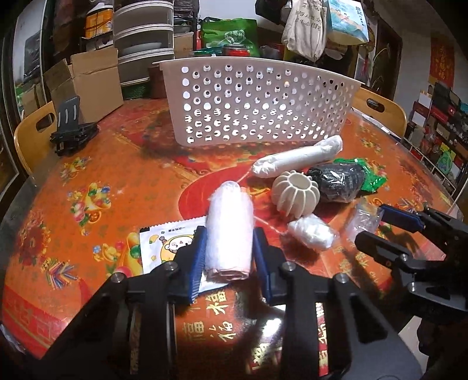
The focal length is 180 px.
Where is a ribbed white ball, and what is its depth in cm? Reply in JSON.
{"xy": [295, 194], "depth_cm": 13.3}
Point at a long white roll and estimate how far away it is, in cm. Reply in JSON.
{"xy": [298, 161], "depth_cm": 16.6}
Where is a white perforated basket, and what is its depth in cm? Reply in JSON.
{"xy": [257, 102], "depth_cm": 19.5}
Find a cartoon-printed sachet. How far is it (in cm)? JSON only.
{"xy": [164, 248], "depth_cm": 11.7}
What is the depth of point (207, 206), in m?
0.17
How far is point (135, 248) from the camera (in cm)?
12.8
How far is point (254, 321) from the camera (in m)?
0.09
